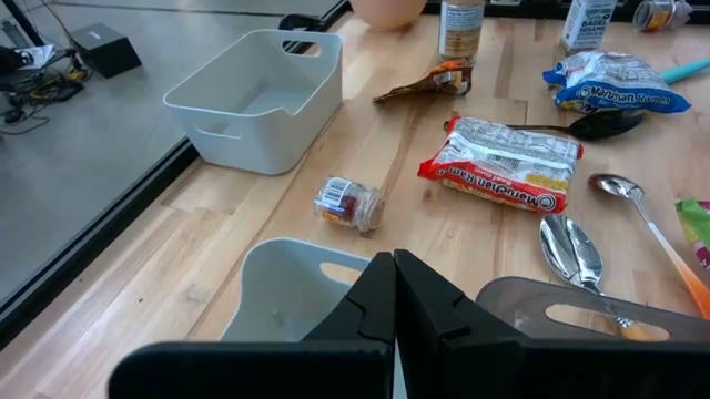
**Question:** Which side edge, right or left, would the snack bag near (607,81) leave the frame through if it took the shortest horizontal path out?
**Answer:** right

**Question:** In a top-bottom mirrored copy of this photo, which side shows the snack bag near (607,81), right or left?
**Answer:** right

